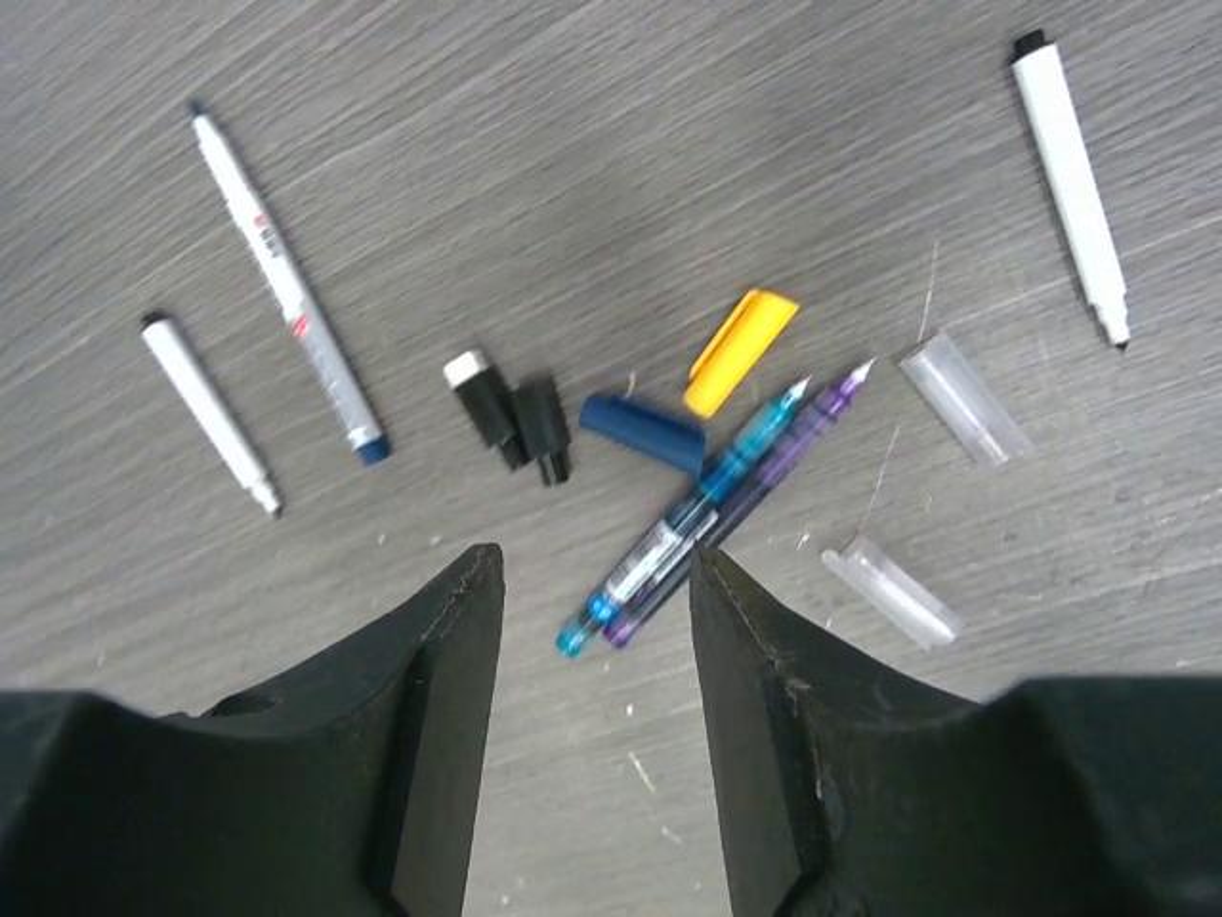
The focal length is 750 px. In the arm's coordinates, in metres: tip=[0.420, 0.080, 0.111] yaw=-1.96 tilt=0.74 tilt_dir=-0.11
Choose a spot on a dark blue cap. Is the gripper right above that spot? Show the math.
Dark blue cap: at (642, 428)
Where the gripper would land: (666, 473)
Error right in the picture ≈ -0.006 m
Error up in the picture ≈ 0.015 m
Picture right, in the arm's axes = (cos(yaw), sin(yaw)) = (cos(-1.96), sin(-1.96)) = (-0.379, -0.925)
Picture up, in the arm's axes = (-sin(yaw), cos(yaw)) = (0.925, -0.379)
Move = error right × picture right + error up × picture up = -0.006 × (-0.379, -0.925) + 0.015 × (0.925, -0.379) = (0.016, 0.000) m
Goal = tip + move = (0.420, 0.080) + (0.016, 0.000) = (0.436, 0.080) m
Length of the move = √(0.016² + 0.000²) = 0.016 m
Lined up (within 0.02 m)? 0.016 < 0.02, so yes
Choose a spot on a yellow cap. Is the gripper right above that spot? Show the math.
Yellow cap: at (760, 316)
Where the gripper would land: (666, 473)
Error right in the picture ≈ 0.029 m
Error up in the picture ≈ 0.049 m
Picture right, in the arm's axes = (cos(yaw), sin(yaw)) = (cos(-1.96), sin(-1.96)) = (-0.379, -0.925)
Picture up, in the arm's axes = (-sin(yaw), cos(yaw)) = (0.925, -0.379)
Move = error right × picture right + error up × picture up = 0.029 × (-0.379, -0.925) + 0.049 × (0.925, -0.379) = (0.034, -0.045) m
Goal = tip + move = (0.420, 0.080) + (0.034, -0.045) = (0.454, 0.035) m
Length of the move = √(0.034² + (-0.045)²) = 0.056 m
Lined up (within 0.02 m)? 0.056 ≥ 0.02, so no
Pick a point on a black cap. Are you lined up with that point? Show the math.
Black cap: at (537, 400)
Where the gripper would land: (666, 473)
Error right in the picture ≈ -0.038 m
Error up in the picture ≈ 0.023 m
Picture right, in the arm's axes = (cos(yaw), sin(yaw)) = (cos(-1.96), sin(-1.96)) = (-0.379, -0.925)
Picture up, in the arm's axes = (-sin(yaw), cos(yaw)) = (0.925, -0.379)
Move = error right × picture right + error up × picture up = -0.038 × (-0.379, -0.925) + 0.023 × (0.925, -0.379) = (0.036, 0.026) m
Goal = tip + move = (0.420, 0.080) + (0.036, 0.026) = (0.456, 0.106) m
Length of the move = √(0.036² + 0.026²) = 0.044 m
Lined up (within 0.02 m)? 0.044 ≥ 0.02, so no
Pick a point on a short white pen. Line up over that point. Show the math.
Short white pen: at (163, 339)
Where the gripper would land: (666, 473)
Error right in the picture ≈ -0.180 m
Error up in the picture ≈ 0.043 m
Picture right, in the arm's axes = (cos(yaw), sin(yaw)) = (cos(-1.96), sin(-1.96)) = (-0.379, -0.925)
Picture up, in the arm's axes = (-sin(yaw), cos(yaw)) = (0.925, -0.379)
Move = error right × picture right + error up × picture up = -0.180 × (-0.379, -0.925) + 0.043 × (0.925, -0.379) = (0.108, 0.150) m
Goal = tip + move = (0.420, 0.080) + (0.108, 0.150) = (0.528, 0.230) m
Length of the move = √(0.108² + 0.150²) = 0.185 m
Lined up before moving (within 0.02 m)? 0.185 ≥ 0.02, so no
